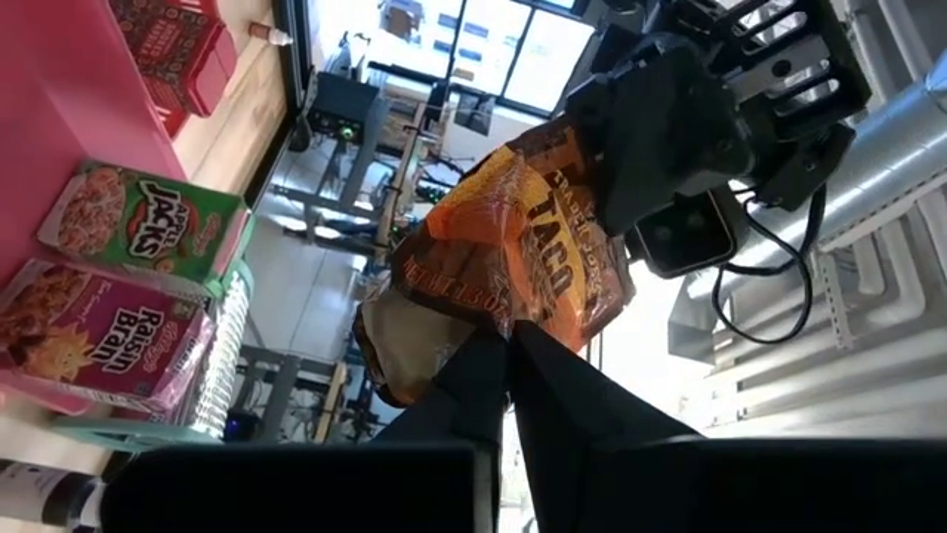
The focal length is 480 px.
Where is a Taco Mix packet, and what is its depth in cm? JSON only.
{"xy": [511, 258], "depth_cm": 11.3}
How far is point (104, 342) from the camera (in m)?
0.314
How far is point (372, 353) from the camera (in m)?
0.114
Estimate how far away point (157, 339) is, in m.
0.324
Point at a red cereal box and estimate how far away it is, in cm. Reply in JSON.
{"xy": [107, 338], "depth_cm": 31.6}
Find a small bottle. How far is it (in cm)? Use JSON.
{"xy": [264, 31], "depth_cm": 57.3}
